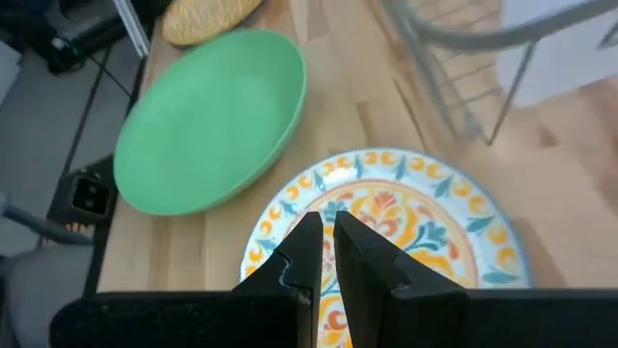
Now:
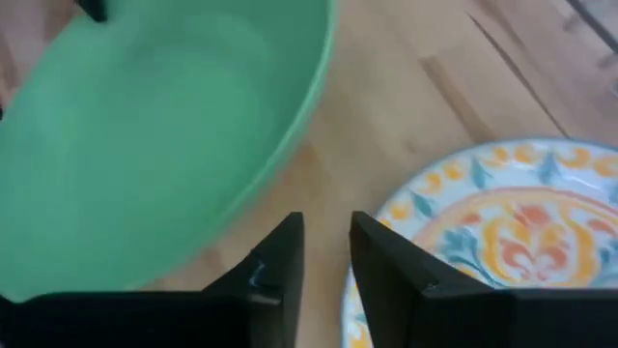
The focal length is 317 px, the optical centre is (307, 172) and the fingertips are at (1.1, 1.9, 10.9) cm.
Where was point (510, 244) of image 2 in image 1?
[365, 215]
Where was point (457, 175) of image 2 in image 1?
[344, 166]
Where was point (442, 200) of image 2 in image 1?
[332, 181]
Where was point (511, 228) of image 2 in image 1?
[369, 205]
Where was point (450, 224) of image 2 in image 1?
[334, 198]
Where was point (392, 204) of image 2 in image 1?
[301, 177]
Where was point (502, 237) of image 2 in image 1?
[362, 210]
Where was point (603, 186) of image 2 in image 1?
[431, 185]
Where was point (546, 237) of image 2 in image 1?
[389, 213]
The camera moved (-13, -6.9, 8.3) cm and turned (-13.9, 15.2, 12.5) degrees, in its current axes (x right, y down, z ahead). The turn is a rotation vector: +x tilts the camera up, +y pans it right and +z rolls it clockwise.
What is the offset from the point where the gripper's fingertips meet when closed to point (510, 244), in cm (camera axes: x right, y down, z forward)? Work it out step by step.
Same point in image 1: (365, 215)
Lens distortion: small
With the camera's turn undone = (365, 215) rotated by (13.9, -15.2, -12.5) degrees = (280, 134)
Parallax in x = 280 - 510 = -230 px
Pixels from centre = 280 - 307 = -27 px
Depth = (focal length · move right - pixels from centre · move ahead) / parallax = (317 · (-13) - (-27) · 8.3) / (-230) = (-4121 - (-224.1)) / (-230) = -3896.9 / (-230) = 16.9 cm
Right of the camera = (x - centre x) · depth / focal length = (510 - 307) · 16.9 / 317 = 10.8 cm
Down from the camera = (y - centre y) · depth / focal length = (244 - 172) · 16.9 / 317 = 3.8 cm
From the fingertips = (right, down, depth) - fingertips = (10.8, 3.8, 16.9) - (1.1, 1.9, 10.9) = (9.7, 1.9, 6.0) cm
Between the fingers? no
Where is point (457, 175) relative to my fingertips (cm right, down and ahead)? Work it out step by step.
Same point in image 1: (344, 166)
Lens distortion: small
With the camera's turn undone = (344, 166) rotated by (13.9, -15.2, -12.5) degrees = (248, 88)
Parallax in x = 248 - 457 = -209 px
Pixels from centre = 248 - 307 = -59 px
Depth = (focal length · move right - pixels from centre · move ahead) / parallax = (317 · (-13) - (-59) · 8.3) / (-209) = (-4121 - (-489.7)) / (-209) = -3631.3 / (-209) = 17.4 cm
Right of the camera = (x - centre x) · depth / focal length = (457 - 307) · 17.4 / 317 = 8.2 cm
Down from the camera = (y - centre y) · depth / focal length = (175 - 172) · 17.4 / 317 = 0.2 cm
From the fingertips = (right, down, depth) - fingertips = (8.2, 0.2, 17.4) - (1.1, 1.9, 10.9) = (7.1, -1.7, 6.5) cm
Between the fingers? no
